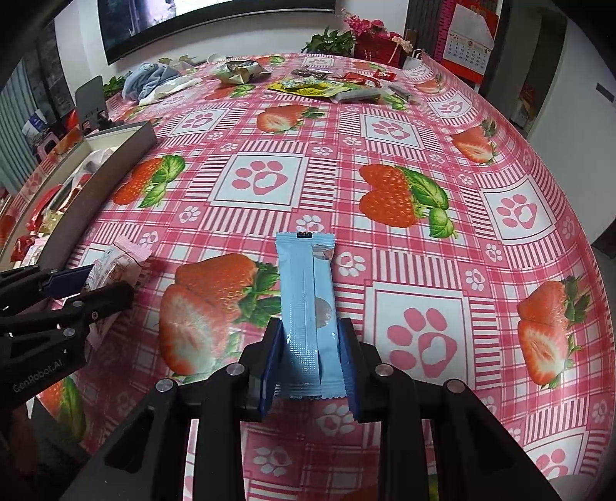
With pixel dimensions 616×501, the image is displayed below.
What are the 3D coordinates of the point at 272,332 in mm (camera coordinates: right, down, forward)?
(-17, 30, 100)

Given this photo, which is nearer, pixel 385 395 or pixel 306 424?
pixel 385 395

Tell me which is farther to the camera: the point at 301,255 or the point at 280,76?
the point at 280,76

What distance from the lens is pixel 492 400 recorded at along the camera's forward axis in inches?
3.97

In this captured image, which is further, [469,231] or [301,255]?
[469,231]

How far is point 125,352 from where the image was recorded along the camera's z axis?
113mm

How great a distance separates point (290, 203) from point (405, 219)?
89mm

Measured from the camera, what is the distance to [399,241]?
0.16m

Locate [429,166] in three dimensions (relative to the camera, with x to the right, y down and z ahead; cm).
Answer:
(12.2, -10.0, 20.9)

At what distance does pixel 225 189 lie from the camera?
0.18 m

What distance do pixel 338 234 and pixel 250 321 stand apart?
82 millimetres

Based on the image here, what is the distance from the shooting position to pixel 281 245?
0.14 m

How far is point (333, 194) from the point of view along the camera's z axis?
0.595ft

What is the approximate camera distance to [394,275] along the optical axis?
0.15 meters

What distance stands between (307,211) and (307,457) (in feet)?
0.52

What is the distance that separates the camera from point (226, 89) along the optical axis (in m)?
0.32

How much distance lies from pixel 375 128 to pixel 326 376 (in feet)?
0.87
